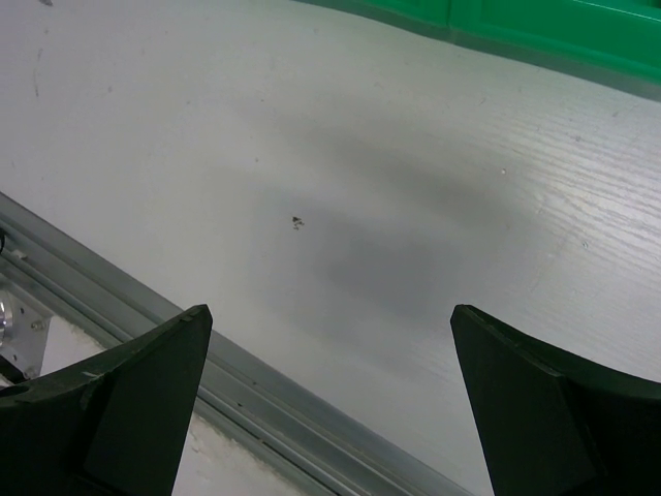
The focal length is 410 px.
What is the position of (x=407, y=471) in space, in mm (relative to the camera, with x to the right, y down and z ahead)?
(51, 157, 287)

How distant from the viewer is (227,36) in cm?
28.8

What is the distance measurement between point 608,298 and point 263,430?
26.9cm

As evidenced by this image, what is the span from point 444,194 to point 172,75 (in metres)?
0.226

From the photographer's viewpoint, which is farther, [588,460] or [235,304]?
[235,304]

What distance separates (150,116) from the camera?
1.068 feet

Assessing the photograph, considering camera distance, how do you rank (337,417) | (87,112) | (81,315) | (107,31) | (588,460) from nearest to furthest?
1. (588,460)
2. (337,417)
3. (107,31)
4. (87,112)
5. (81,315)

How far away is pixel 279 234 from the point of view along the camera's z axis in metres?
0.295

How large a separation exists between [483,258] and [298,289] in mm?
129

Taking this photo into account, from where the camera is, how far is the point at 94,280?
0.396m

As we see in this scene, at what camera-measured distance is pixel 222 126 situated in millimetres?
300

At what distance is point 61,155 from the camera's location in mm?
373

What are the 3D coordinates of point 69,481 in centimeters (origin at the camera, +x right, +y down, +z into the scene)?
(-4.7, 4.1, 7.1)

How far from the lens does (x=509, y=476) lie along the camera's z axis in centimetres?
10.2

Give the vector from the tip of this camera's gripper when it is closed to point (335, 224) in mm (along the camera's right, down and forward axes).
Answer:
(2, -41, 128)

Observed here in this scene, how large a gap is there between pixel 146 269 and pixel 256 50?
20.3 centimetres

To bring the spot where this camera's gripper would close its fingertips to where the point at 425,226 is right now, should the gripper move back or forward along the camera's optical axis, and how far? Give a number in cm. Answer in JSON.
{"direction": "forward", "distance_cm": 10.5}

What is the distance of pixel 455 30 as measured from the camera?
0.230 m

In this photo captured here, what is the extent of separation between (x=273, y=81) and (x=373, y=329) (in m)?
0.184

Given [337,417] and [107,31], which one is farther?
[107,31]

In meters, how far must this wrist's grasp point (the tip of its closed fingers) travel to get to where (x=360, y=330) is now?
0.137

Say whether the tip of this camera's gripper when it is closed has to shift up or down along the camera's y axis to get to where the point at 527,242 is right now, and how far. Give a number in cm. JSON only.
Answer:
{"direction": "up", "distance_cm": 2.8}

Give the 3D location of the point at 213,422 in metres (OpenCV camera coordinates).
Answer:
(-0.106, 0.148, 0.349)

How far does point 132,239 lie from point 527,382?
13.54 inches

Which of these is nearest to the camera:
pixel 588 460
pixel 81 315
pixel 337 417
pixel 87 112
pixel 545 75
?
pixel 588 460

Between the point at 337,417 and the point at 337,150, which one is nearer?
the point at 337,150

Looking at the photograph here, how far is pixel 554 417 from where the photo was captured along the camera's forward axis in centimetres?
8.1
